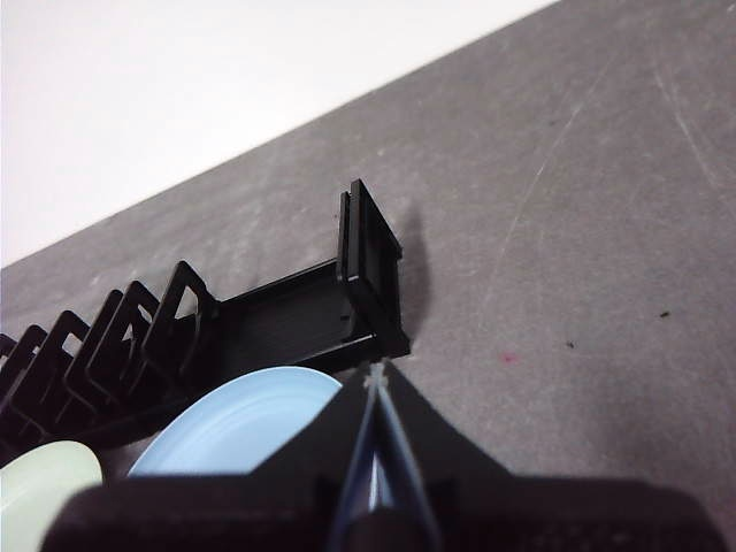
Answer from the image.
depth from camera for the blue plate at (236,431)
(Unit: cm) 38.1 centimetres from the camera.
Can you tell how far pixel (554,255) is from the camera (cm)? Around 36.1 centimetres.
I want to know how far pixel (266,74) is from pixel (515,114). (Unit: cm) The distance is about 38.3 centimetres.
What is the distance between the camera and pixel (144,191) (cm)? 84.3 centimetres or so.
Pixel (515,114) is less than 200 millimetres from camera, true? no
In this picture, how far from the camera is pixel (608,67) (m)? The camera is 0.499 metres from pixel (608,67).
